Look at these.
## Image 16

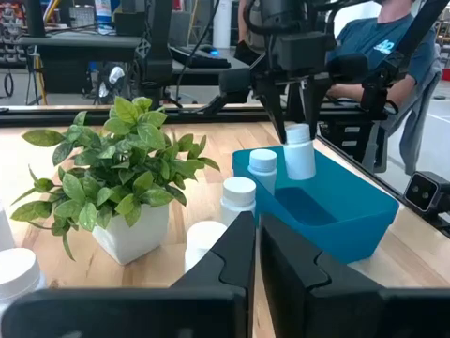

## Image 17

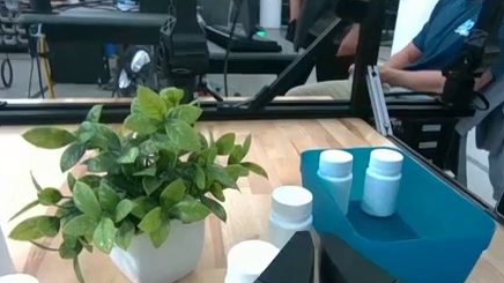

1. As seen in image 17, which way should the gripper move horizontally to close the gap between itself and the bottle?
Right.
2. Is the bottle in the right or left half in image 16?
Right.
